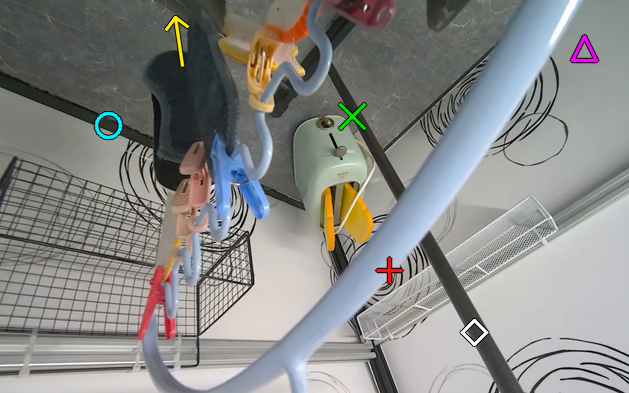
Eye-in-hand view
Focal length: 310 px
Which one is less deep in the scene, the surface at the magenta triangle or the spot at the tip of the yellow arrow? spot at the tip of the yellow arrow
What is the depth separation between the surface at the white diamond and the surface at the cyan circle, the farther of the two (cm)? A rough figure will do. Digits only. 34
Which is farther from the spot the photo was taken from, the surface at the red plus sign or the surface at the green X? surface at the green X
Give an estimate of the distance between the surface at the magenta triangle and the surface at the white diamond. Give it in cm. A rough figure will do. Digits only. 72
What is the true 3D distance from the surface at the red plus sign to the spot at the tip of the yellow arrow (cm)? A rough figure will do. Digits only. 57
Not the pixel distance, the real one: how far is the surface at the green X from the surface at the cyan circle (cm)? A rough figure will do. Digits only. 48
